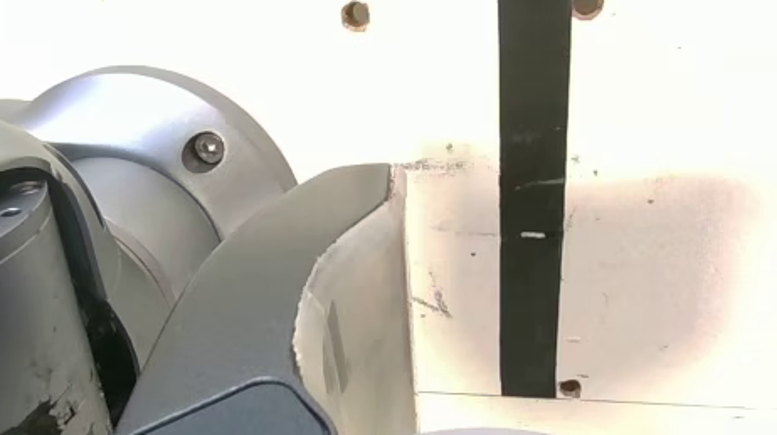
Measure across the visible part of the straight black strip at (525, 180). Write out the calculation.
Physical span ~ 1.8 cm
Edge pixels: (499, 180), (563, 182)
Span in the image = sqrt((563 - 499)**2 + (182 - 180)**2) = 64 px
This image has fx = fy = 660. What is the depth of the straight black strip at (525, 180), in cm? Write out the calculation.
Depth = focal length * physical span / span in the image = 660 * 1.8 / 64 = 18.6 cm
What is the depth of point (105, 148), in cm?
16.6
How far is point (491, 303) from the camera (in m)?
0.204
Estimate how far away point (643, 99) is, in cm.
16.8
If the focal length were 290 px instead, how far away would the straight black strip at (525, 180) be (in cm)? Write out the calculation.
Depth = focal length * physical span / span in the image = 290 * 1.8 / 64 = 8.2 cm
